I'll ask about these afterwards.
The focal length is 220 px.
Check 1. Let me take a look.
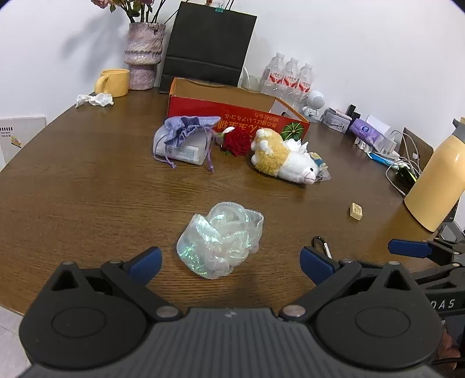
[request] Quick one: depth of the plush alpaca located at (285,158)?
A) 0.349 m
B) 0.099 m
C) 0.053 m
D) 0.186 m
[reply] A
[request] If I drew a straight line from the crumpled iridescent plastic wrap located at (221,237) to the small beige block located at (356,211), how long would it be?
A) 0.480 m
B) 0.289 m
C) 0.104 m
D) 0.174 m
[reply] B
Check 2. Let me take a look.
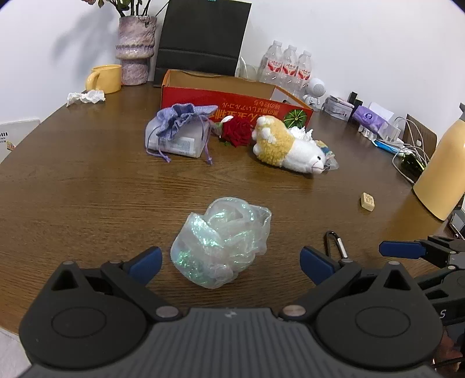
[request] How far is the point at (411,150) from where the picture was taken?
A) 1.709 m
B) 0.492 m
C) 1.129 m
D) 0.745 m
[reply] D
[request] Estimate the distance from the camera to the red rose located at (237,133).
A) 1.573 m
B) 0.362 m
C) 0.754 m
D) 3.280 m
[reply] B
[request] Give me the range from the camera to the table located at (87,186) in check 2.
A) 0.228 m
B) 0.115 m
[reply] A
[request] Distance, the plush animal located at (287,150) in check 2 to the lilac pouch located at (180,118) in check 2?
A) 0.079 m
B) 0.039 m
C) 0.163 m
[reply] C
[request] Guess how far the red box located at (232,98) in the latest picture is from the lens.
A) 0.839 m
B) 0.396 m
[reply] B
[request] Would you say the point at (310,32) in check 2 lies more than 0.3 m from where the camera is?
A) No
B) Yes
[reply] B
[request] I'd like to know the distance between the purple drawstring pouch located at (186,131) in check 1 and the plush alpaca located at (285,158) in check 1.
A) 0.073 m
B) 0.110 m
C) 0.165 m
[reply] C
